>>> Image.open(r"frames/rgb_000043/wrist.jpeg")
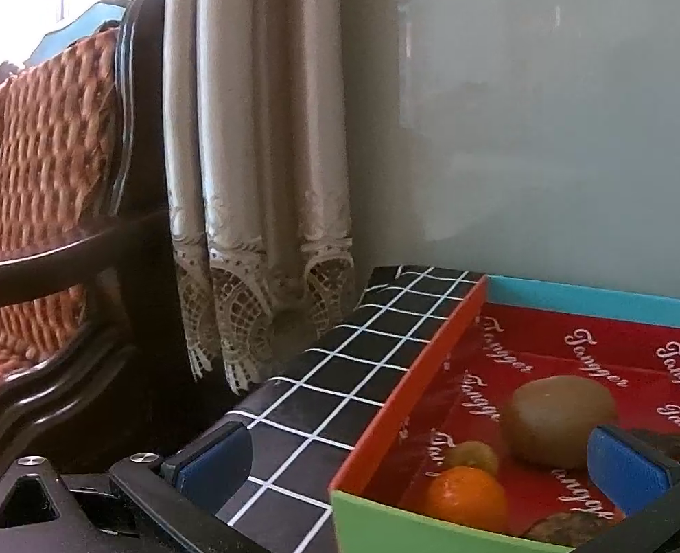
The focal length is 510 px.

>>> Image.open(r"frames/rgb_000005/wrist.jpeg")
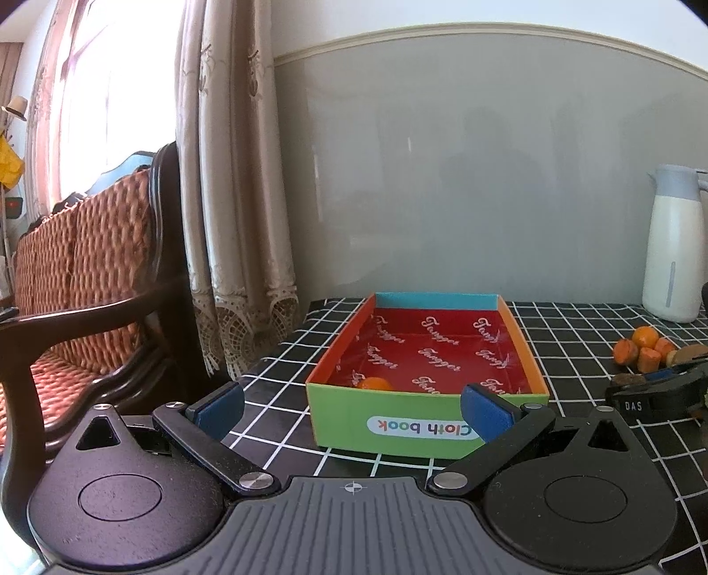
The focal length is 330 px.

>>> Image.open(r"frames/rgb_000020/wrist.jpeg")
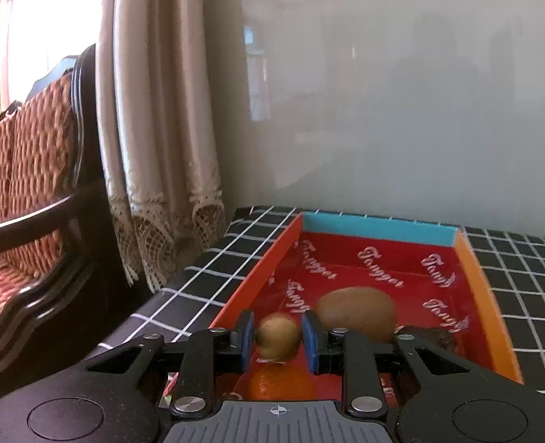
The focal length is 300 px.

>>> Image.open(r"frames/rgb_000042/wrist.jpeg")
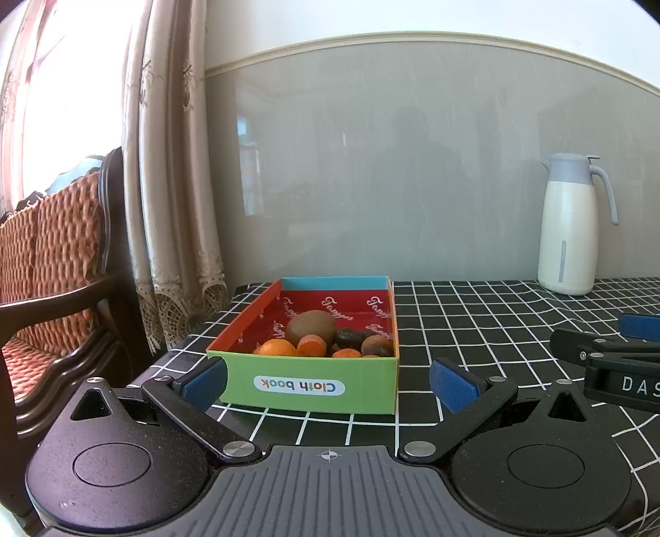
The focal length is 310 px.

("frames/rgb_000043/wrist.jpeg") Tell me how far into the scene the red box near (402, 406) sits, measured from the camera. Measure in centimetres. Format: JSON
{"answer_cm": 21.8}
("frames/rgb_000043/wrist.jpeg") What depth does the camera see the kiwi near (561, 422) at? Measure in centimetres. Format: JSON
{"answer_cm": 21.4}
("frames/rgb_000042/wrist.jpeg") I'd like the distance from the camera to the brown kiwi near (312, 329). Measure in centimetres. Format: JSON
{"answer_cm": 33.1}
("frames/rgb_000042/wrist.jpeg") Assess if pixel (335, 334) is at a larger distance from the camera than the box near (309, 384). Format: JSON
{"answer": true}
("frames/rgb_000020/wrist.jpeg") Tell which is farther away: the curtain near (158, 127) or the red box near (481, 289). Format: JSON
{"answer": "curtain"}
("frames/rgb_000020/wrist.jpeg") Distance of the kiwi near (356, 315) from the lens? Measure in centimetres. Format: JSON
{"answer_cm": 17.9}
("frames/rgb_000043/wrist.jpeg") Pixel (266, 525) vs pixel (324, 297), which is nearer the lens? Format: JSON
{"answer": "pixel (266, 525)"}
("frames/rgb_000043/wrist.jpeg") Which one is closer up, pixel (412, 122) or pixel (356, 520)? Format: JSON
{"answer": "pixel (356, 520)"}
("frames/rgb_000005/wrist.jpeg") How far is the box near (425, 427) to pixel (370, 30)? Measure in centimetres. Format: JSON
{"answer_cm": 68.9}
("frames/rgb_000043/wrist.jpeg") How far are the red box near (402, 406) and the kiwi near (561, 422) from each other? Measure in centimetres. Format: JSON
{"answer_cm": 7.5}
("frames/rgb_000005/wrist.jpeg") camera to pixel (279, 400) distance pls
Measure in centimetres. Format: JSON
{"answer_cm": 29.6}
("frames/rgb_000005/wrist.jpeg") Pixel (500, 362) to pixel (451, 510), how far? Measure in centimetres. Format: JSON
{"answer_cm": 31.1}
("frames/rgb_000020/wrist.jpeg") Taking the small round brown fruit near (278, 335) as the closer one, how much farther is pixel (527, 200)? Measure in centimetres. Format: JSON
{"answer_cm": 22.6}
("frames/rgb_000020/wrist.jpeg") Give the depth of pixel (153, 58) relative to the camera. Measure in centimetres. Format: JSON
{"answer_cm": 42.3}
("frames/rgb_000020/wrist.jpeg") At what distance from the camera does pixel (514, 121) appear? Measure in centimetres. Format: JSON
{"answer_cm": 32.5}
